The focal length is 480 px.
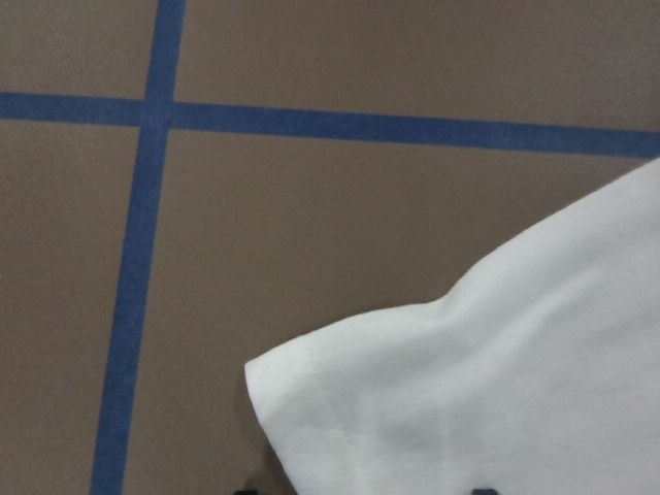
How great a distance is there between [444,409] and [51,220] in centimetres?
14.3

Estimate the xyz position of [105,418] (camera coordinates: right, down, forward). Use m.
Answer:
(-0.071, 0.053, 0.150)

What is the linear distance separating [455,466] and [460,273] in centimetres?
6.0

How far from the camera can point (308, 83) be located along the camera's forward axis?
16.9 centimetres

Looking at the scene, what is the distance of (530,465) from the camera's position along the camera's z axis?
0.480 feet

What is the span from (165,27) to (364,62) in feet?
0.239

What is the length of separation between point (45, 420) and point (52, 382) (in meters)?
0.012

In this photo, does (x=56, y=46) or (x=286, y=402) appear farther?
(x=56, y=46)

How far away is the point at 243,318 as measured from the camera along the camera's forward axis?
15.6cm

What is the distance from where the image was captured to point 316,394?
0.147 meters

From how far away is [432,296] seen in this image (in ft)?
0.514

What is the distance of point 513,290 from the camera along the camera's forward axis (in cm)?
15.4

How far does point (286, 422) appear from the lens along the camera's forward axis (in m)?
0.146

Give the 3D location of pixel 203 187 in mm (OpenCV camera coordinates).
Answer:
(-43, -21, 163)

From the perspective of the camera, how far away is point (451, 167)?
16.4cm

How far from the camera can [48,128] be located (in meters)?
0.167

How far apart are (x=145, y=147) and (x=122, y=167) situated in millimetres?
10

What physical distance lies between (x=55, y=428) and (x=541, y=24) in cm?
21.4

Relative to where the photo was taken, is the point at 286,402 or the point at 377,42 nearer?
the point at 286,402

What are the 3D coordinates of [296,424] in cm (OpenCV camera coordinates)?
(-1.0, 5.3, 14.6)

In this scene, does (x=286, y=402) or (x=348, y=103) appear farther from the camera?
(x=348, y=103)
